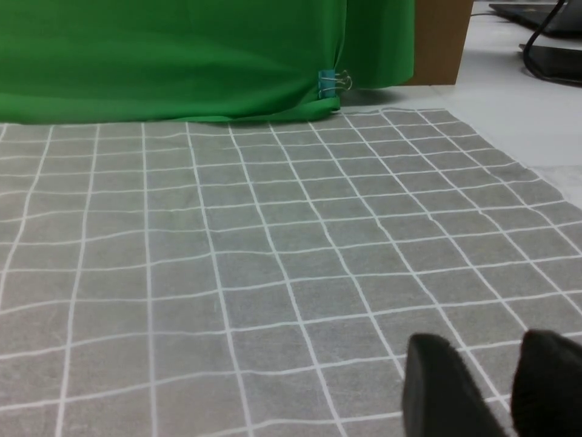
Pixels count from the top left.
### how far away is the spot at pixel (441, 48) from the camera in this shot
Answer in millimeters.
681 mm

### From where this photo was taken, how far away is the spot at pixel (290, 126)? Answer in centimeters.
57.5 cm

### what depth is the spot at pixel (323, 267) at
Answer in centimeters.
37.0 cm

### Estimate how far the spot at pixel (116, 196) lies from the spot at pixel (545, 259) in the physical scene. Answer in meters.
0.325 m

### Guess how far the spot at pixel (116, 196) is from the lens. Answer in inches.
17.3 in

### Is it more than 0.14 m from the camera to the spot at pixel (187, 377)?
Yep

